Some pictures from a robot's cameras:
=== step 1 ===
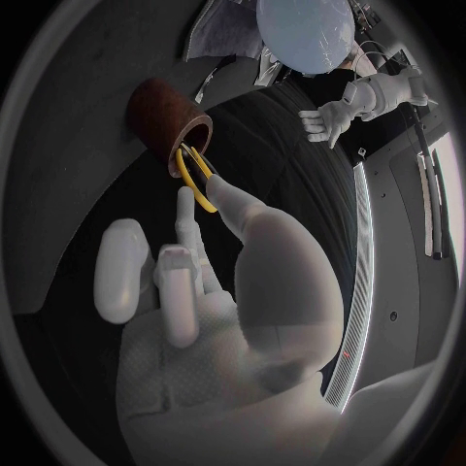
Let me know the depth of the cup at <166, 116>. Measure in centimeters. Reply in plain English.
Roughly 12.4 cm.
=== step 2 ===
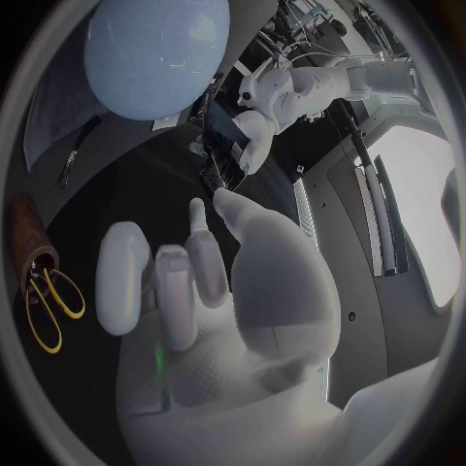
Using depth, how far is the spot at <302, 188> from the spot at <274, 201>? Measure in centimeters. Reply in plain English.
Around 128.5 cm, point to point.
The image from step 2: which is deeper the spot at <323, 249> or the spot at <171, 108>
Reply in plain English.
The spot at <323, 249> is further.
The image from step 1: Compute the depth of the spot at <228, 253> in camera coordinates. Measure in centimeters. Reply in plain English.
It's roughly 53.7 cm from the lens.
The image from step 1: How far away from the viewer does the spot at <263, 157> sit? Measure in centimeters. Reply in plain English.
79.9 cm or so.
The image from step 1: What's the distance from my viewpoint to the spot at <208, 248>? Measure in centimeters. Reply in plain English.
Roughly 50.9 cm from the viewpoint.
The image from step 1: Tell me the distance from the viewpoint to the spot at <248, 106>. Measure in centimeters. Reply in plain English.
86.1 cm.
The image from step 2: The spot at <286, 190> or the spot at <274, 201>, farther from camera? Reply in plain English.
That would be the spot at <286, 190>.
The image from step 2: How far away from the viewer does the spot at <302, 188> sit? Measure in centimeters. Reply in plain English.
About 242.0 cm from the camera.
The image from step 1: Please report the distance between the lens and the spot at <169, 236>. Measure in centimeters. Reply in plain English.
Looks like 46.3 cm.
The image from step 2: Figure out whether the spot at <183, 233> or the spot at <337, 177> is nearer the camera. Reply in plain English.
The spot at <183, 233>, I think.
